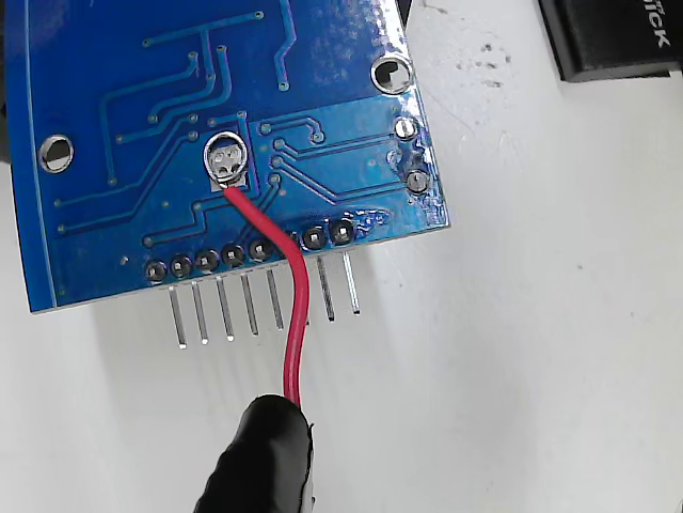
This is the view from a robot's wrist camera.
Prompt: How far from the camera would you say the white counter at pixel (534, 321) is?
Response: Roughly 219 mm.

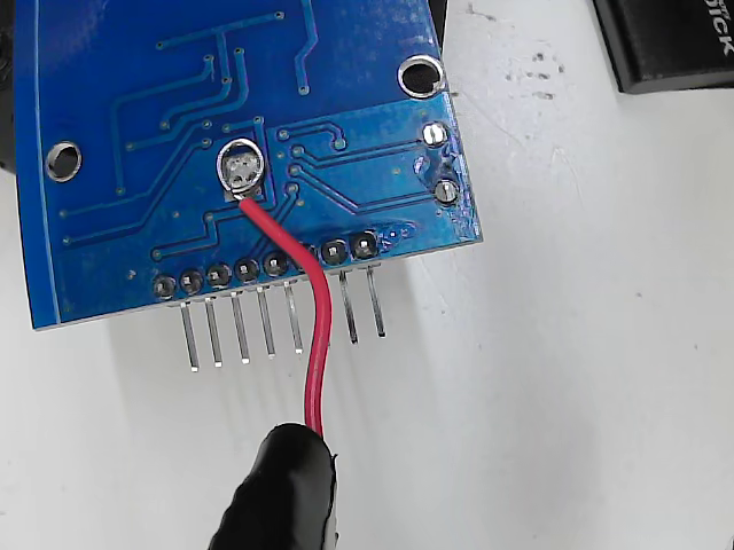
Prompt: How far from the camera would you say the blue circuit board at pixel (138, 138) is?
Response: Roughly 138 mm.

